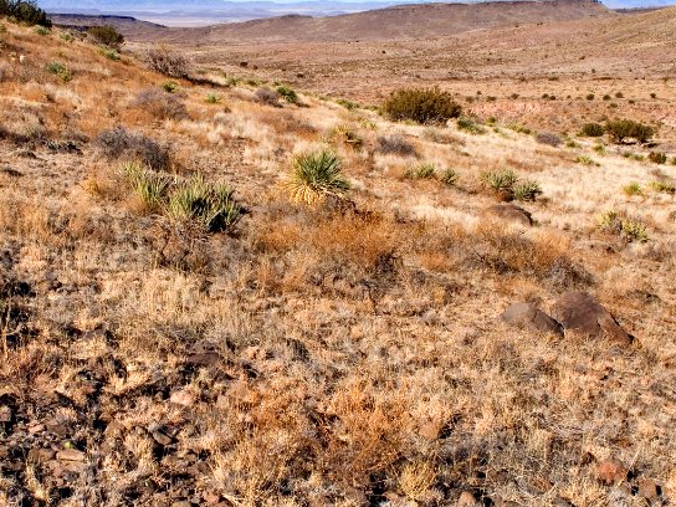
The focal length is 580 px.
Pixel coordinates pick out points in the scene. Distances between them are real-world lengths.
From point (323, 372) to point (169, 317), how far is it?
4.89 feet

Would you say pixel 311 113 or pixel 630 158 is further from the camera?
pixel 630 158

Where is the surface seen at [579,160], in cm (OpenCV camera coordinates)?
(943, -361, 2400)

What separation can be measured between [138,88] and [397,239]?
1370cm

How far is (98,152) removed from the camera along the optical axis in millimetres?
10117

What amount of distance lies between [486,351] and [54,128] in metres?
9.54

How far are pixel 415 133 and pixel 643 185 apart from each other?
27.1ft

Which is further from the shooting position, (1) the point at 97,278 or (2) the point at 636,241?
(2) the point at 636,241

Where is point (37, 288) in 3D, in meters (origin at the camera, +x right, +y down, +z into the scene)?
(-2.78, 0.33, 5.16)

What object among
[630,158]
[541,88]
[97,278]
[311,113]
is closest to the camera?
[97,278]

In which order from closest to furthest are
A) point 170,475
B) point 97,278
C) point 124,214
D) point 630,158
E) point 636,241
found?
1. point 170,475
2. point 97,278
3. point 124,214
4. point 636,241
5. point 630,158

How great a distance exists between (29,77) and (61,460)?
15.5 meters

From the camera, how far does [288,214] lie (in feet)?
29.3

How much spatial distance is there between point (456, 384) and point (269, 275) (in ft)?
7.97

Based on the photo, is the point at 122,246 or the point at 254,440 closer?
the point at 254,440

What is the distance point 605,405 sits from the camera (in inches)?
200

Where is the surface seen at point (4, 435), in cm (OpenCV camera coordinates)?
(-205, 112, 337)

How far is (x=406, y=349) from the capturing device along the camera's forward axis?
5.49 meters

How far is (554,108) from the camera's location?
48194 mm

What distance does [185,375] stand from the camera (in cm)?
438

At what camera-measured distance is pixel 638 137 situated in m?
35.1

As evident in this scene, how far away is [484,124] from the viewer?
35.0m

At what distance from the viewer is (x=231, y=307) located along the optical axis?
5584 millimetres
